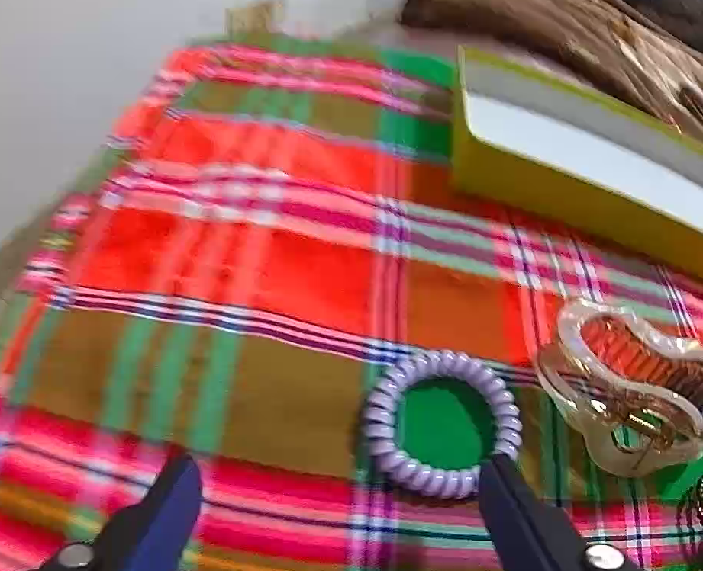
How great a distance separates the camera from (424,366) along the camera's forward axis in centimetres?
15.9

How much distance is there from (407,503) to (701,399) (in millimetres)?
131

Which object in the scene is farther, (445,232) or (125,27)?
(125,27)

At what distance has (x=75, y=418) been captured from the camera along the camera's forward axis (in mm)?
129

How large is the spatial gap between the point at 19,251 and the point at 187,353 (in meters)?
0.845

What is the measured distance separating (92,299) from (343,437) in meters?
0.106

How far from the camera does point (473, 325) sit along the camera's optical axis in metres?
0.181

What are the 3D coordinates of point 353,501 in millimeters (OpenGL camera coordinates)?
(1, -65, -131)

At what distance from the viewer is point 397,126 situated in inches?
10.85

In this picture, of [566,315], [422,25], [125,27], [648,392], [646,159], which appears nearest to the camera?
[648,392]

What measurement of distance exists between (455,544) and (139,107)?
28.6 cm

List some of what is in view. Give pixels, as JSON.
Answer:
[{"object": "purple coil tie", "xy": [439, 422]}]

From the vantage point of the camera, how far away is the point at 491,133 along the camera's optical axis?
29.0cm

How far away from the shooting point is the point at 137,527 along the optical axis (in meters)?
0.075

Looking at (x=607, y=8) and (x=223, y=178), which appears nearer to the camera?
(x=223, y=178)

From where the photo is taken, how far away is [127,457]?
0.125 metres

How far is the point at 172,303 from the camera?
16.1 cm

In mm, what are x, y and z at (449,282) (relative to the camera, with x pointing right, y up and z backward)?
(41, 2, -193)
